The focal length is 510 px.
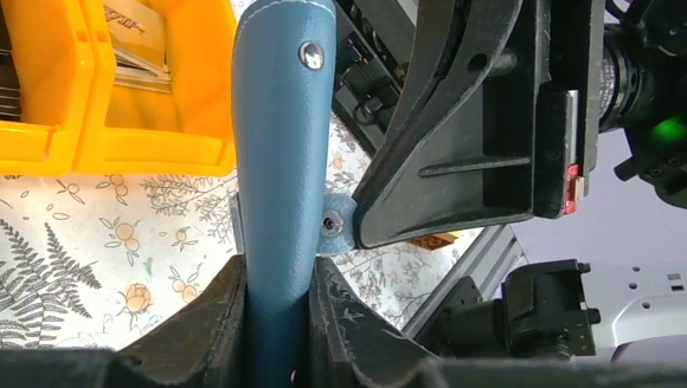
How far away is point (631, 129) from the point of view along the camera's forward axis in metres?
0.292

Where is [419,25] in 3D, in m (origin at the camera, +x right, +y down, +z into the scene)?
(0.032, -0.071, 0.221)

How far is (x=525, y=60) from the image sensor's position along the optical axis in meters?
0.202

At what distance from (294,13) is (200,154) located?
240 mm

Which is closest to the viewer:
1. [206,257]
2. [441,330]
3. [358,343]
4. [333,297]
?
[358,343]

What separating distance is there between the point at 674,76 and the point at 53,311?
34.8 centimetres

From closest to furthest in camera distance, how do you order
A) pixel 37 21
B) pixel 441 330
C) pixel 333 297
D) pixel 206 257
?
pixel 333 297, pixel 37 21, pixel 206 257, pixel 441 330

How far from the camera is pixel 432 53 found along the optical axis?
211mm

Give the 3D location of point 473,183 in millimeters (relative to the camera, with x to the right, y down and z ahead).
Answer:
(52, -4, 213)

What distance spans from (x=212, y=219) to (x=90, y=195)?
9.5cm

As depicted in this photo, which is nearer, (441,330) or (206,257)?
(206,257)

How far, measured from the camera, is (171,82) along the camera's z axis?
38.8cm

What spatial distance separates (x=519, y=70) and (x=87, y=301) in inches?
10.02

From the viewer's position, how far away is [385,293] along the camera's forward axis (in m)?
0.509

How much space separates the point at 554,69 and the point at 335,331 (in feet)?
0.558

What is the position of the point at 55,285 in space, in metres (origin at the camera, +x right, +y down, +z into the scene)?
(-0.163, 0.052, 0.270)

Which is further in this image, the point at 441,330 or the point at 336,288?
the point at 441,330

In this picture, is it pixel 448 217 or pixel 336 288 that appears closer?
pixel 336 288

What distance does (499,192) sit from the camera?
8.49 inches

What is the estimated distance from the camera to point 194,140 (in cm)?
33.0

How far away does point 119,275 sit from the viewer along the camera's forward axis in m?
0.302

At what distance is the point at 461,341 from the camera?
527 millimetres

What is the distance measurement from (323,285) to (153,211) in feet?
0.848
